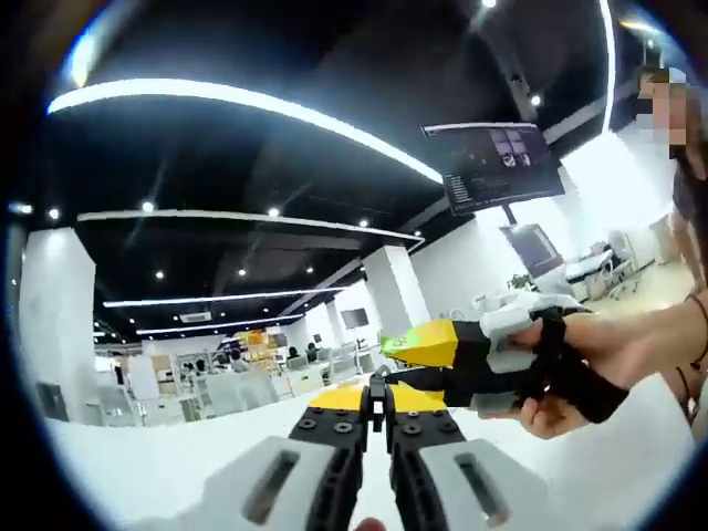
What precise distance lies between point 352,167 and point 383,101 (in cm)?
102.6

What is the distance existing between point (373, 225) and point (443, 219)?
1619 mm

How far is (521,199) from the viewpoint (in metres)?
0.727

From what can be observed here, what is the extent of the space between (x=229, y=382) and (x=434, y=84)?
3.115 metres

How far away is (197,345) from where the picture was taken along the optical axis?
5.056 m

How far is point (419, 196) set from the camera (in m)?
3.901

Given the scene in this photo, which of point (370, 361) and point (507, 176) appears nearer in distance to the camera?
point (507, 176)

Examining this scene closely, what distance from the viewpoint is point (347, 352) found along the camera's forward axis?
2719 millimetres

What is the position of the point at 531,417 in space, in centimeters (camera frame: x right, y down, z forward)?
(11.3, 10.2, 11.1)

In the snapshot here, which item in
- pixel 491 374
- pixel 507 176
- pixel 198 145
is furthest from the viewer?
pixel 198 145

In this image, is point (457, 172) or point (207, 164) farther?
point (207, 164)

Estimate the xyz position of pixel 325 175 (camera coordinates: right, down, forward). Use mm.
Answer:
(-583, -1242, 2780)

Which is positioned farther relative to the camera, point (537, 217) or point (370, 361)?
point (537, 217)

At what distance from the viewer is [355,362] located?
2.777m

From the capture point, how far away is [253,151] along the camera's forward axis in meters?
1.995

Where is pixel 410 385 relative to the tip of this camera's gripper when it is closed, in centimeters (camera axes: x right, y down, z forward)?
(3.0, 2.8, 2.2)

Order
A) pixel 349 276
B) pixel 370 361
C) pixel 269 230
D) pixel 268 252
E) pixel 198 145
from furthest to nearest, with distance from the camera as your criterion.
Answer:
pixel 349 276 → pixel 268 252 → pixel 269 230 → pixel 370 361 → pixel 198 145

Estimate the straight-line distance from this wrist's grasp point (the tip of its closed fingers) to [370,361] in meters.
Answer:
3.017

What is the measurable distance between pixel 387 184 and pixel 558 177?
9.286 feet

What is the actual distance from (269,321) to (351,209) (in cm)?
423.6

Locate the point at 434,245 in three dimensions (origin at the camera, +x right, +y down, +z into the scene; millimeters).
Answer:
(1545, -664, 5567)

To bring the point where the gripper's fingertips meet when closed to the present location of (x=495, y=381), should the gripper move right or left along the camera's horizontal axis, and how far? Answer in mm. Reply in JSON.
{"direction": "right", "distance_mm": 83}

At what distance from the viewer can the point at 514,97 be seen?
1994 millimetres

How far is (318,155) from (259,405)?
8.253 feet

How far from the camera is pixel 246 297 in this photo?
4.805 metres

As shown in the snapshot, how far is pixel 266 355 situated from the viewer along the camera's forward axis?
7.484 feet

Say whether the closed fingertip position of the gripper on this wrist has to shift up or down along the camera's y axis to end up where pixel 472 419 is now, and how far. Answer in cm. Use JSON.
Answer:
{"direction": "down", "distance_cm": 19.8}
